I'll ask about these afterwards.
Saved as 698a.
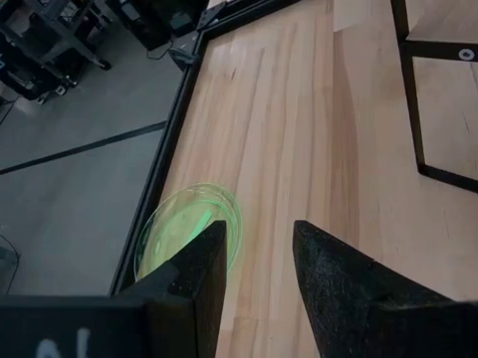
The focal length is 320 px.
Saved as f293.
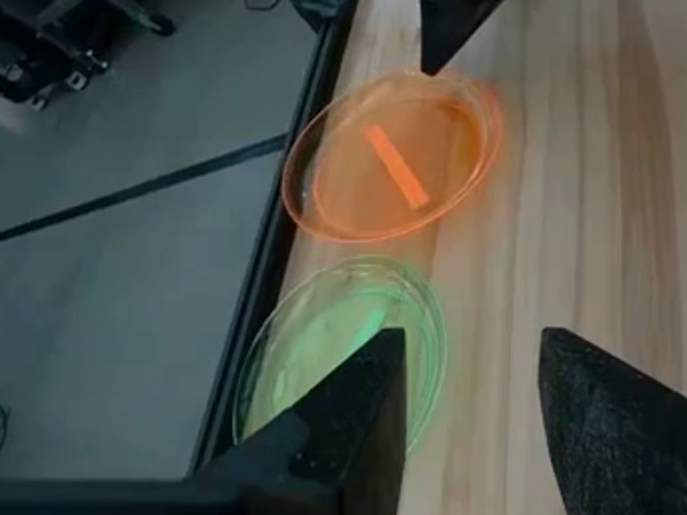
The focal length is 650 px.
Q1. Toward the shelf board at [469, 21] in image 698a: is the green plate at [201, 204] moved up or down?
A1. up

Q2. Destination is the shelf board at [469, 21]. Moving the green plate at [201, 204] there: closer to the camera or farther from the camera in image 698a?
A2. closer

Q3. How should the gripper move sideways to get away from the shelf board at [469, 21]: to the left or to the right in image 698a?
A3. left

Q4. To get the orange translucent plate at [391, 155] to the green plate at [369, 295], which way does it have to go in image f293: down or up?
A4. down

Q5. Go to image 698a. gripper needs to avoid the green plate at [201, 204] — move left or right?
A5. right

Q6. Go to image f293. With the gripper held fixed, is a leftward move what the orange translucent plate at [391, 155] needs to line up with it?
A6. no

